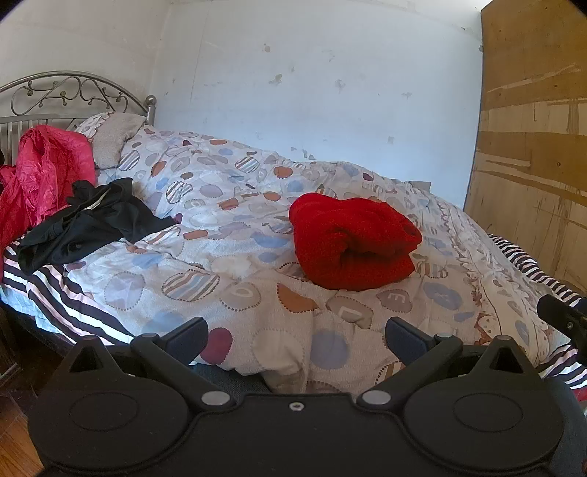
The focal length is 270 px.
Operator: How far back from the lens is the spot at pixel column 424, row 241? I need it in inches. Number only.
Robot: 24.4
Operator: Where along the depth axis is the spot at pixel column 182, row 32, counting from the camera? I need it in inches. Number only.
Robot: 53.6
Operator: Roughly how much farther back than the spot at pixel column 232, row 234 is the spot at pixel column 456, row 199? I need it in inches. Number only.
Robot: 44.1
